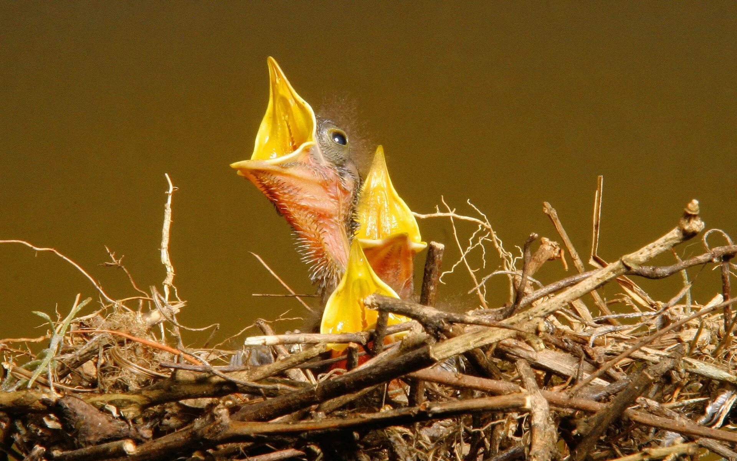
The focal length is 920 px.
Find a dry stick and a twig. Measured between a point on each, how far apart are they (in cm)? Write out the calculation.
Dry stick: pixel (470, 340), depth ~ 23.0 cm
Twig: pixel (323, 337), depth ~ 23.9 cm
Difference in the image plane ~ 3.7 cm
Depth difference = 23.9 - 23.0 = 0.9 cm
Straight-line distance = sqrt(difference in the image plane**2 + depth difference**2) = sqrt(3.7**2 + 0.9**2) = 3.8 cm
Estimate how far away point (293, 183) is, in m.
0.324
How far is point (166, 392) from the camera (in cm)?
24.9
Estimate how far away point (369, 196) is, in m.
0.352
